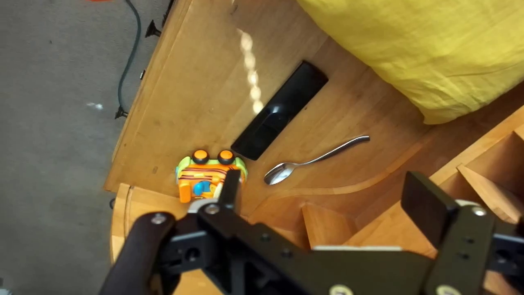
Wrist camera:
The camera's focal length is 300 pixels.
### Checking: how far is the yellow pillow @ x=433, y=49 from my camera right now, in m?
0.335m.

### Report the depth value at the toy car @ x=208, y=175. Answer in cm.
50.0cm.

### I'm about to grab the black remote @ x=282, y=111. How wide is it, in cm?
4.7cm.

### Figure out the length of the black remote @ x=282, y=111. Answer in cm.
19.0cm.

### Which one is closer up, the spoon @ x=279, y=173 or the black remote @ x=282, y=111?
The black remote.

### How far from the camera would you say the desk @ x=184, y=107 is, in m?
0.459m.

